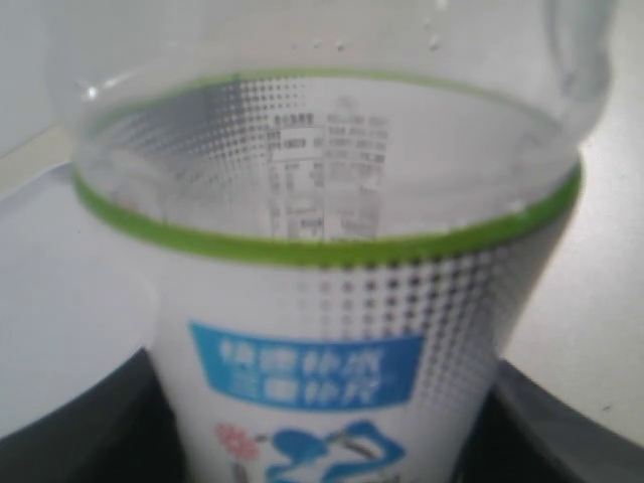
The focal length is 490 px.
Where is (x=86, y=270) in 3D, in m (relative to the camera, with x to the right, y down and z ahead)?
(-0.143, 0.031, 0.304)

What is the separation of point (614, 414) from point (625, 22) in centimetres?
46.6

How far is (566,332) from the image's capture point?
0.703ft

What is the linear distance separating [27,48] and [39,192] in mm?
170

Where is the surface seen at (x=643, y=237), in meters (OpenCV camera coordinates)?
(0.164, 0.010, 0.254)

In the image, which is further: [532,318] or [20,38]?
[20,38]

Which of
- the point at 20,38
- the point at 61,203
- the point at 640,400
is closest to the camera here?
the point at 640,400

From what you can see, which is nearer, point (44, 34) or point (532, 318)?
point (532, 318)

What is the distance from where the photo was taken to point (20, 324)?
272 millimetres

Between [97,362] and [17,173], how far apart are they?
269 mm

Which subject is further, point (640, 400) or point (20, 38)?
point (20, 38)

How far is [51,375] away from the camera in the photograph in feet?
0.79

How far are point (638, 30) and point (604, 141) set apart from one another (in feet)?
0.76

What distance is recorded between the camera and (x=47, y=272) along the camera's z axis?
0.31 metres

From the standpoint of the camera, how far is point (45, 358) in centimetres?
24.9

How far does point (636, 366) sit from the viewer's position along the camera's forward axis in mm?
197

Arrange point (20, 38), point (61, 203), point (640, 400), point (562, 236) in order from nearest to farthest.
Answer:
point (640, 400)
point (562, 236)
point (61, 203)
point (20, 38)

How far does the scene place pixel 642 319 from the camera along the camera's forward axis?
8.44 inches

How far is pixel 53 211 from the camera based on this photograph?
368 millimetres

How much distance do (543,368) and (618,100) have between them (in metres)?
0.27

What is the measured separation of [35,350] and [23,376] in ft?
0.05

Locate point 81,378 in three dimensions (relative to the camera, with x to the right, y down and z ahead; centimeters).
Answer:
(-11.2, 7.5, 23.5)

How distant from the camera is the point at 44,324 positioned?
10.61 inches
